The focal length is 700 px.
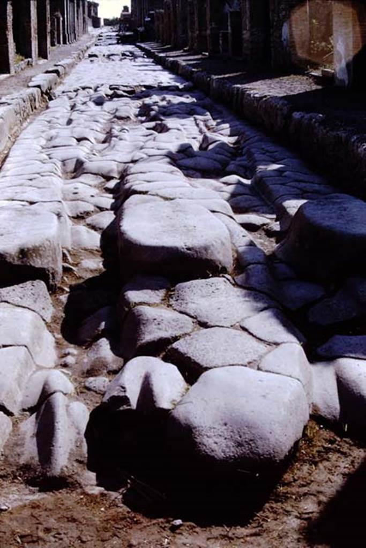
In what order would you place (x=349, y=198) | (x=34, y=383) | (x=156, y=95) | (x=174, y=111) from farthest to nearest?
1. (x=156, y=95)
2. (x=174, y=111)
3. (x=349, y=198)
4. (x=34, y=383)

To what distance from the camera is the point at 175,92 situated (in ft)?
39.1

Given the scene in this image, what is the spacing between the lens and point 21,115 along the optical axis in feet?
27.7

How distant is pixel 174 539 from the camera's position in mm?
1934

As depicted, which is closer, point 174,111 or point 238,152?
point 238,152

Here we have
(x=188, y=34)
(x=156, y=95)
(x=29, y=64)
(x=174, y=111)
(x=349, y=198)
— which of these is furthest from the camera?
(x=188, y=34)

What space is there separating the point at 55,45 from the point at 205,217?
24280 mm

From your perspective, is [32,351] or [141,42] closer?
[32,351]

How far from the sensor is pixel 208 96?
11.3 meters

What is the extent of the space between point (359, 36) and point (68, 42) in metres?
23.8

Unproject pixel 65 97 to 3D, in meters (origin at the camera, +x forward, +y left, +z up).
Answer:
(11.25, 1.89, 2.83)

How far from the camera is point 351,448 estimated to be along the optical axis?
2.29 m

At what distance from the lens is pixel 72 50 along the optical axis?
24203 millimetres

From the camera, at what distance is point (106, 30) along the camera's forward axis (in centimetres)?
5966

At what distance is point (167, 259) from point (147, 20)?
36723mm

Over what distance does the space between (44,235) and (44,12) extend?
1712 cm

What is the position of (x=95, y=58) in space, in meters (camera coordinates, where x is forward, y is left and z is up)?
(23.27, 2.90, 7.17)

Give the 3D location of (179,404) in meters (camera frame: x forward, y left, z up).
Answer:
(2.31, 0.01, -0.43)

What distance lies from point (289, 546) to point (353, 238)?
70.3 inches

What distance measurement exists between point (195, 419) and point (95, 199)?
2991 mm

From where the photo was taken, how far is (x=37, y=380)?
2.64 meters

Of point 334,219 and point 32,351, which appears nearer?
point 32,351

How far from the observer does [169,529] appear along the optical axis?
1.98 metres
